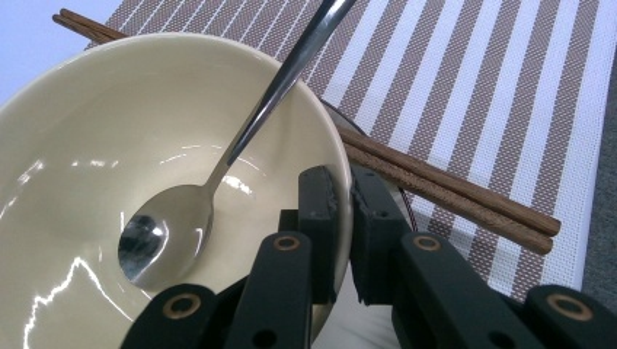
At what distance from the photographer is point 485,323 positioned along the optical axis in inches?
1.88

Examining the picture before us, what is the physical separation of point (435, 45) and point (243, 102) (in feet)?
0.45

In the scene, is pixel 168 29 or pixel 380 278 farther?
pixel 168 29

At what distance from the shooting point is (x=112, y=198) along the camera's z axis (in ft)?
0.45

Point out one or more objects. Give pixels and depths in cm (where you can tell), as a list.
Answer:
- cream bowl (93,146): 12.2 cm
- spoon (219,167)

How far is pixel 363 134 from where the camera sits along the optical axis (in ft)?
0.43

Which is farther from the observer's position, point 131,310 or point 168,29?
point 168,29

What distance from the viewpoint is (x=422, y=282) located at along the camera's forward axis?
2.28 inches

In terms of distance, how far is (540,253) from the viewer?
4.64 inches

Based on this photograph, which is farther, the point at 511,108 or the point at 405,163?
the point at 511,108

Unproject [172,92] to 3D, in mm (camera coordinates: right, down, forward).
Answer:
(-52, -32, 122)

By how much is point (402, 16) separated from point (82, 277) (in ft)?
0.72

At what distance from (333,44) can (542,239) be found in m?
0.15

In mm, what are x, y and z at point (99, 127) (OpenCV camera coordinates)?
(-78, -18, 118)

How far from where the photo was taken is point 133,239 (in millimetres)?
131

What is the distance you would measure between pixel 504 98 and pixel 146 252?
0.667 feet

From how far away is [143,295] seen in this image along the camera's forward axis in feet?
0.42

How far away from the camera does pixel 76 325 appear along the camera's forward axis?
4.27 inches
